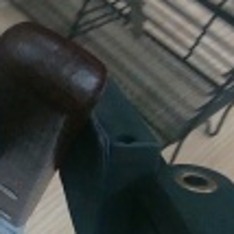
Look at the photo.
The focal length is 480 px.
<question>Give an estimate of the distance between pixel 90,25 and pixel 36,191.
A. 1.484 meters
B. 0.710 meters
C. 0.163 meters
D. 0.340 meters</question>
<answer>D</answer>
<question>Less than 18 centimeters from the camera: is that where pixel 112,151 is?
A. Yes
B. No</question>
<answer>A</answer>
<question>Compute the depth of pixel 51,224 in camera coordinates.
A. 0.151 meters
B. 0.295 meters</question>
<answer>B</answer>
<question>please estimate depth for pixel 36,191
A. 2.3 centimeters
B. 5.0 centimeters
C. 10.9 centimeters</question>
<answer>C</answer>
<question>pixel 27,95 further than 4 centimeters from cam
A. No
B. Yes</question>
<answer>B</answer>
